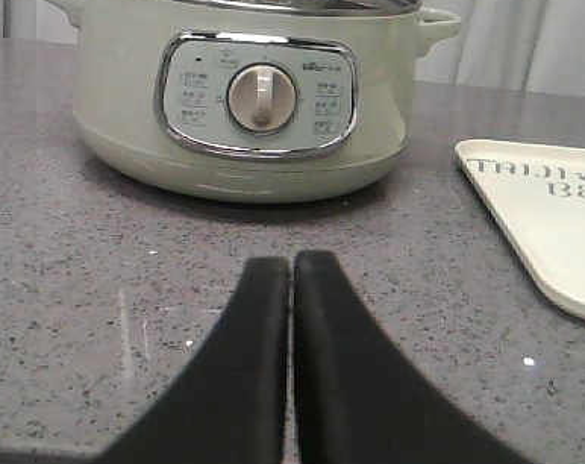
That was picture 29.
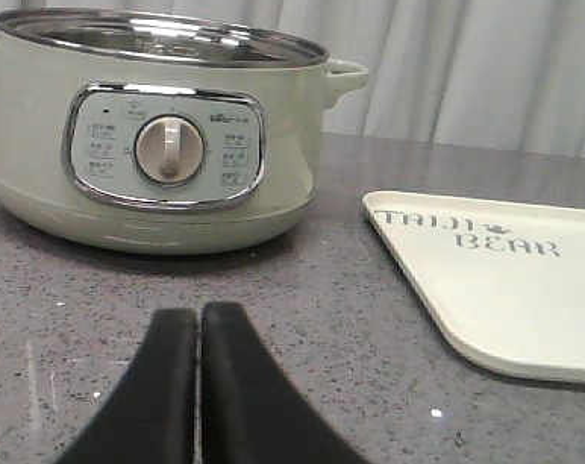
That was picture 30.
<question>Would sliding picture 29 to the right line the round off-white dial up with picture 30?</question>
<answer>no</answer>
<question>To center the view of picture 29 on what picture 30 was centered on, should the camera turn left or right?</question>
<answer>right</answer>
